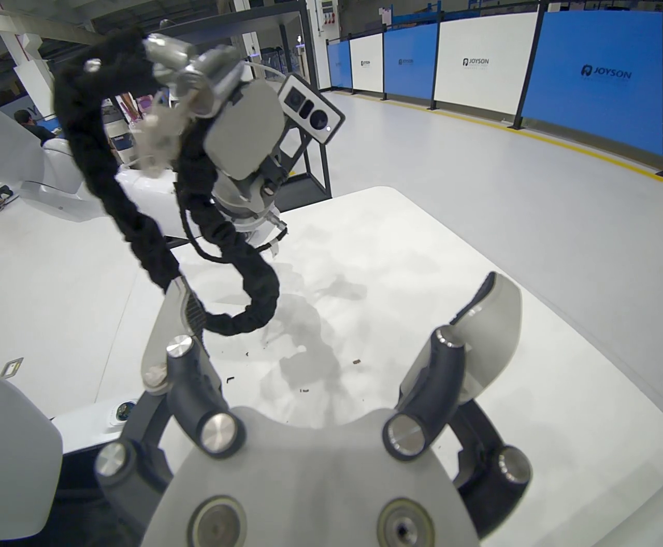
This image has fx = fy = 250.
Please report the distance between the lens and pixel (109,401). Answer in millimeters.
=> 623 millimeters
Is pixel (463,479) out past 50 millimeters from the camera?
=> Yes
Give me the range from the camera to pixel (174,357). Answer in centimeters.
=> 7.9 centimeters
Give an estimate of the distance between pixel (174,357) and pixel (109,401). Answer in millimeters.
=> 830 millimeters
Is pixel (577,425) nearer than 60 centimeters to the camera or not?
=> Yes
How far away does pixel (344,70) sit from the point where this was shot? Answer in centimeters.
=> 491.2 centimeters
